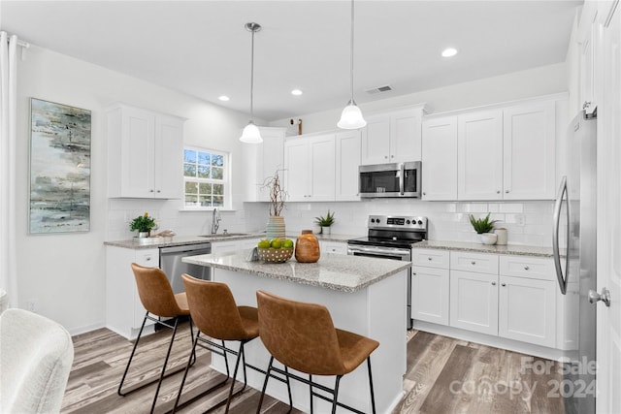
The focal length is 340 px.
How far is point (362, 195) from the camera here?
4332 millimetres

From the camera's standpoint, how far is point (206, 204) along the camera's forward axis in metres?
4.81

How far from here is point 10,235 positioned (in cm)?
284

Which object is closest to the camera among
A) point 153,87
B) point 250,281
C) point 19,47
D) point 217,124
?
point 250,281

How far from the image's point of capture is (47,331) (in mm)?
854

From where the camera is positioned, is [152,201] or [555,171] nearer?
[555,171]

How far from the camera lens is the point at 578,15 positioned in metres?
2.49

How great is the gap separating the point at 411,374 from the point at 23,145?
12.7 ft

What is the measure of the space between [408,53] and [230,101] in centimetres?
248

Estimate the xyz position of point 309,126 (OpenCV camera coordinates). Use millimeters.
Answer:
(-23, -1275, 5312)

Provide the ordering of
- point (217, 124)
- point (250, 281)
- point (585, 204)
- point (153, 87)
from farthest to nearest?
point (217, 124) > point (153, 87) > point (250, 281) > point (585, 204)

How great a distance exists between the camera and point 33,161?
10.0 feet

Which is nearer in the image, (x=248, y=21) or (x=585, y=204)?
(x=585, y=204)

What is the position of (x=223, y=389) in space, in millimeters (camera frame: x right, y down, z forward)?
(-610, 1281, 2357)

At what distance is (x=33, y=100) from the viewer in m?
3.08

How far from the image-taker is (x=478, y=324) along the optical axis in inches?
126

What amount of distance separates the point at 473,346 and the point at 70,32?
4575mm

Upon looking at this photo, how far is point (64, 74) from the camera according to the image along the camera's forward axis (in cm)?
329

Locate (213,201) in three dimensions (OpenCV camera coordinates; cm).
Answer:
(-142, -9, 493)

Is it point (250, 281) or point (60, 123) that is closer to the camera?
point (250, 281)

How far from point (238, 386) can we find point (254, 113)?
401 centimetres

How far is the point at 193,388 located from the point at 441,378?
1.82 metres

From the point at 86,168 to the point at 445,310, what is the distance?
3921 mm
